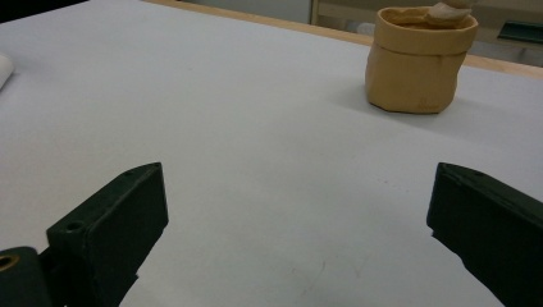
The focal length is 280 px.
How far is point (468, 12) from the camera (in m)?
0.22
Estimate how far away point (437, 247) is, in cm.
16.0
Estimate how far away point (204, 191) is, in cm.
19.1
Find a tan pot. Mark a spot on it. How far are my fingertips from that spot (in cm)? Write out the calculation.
Where the fingertips would meet: at (292, 174), depth ≈ 11.2 cm
Tan pot: at (418, 54), depth ≈ 21.6 cm
Forward = object depth − fingertip depth = 21.6 − 11.2 = 10.4 cm
Right of the fingertips ≈ 10.7 cm
Down from the fingertips ≈ -8.6 cm
Total distance = √(forward² + right² + down²) = √(10.4² + 10.7² + (-8.6)²) = 17.2 cm
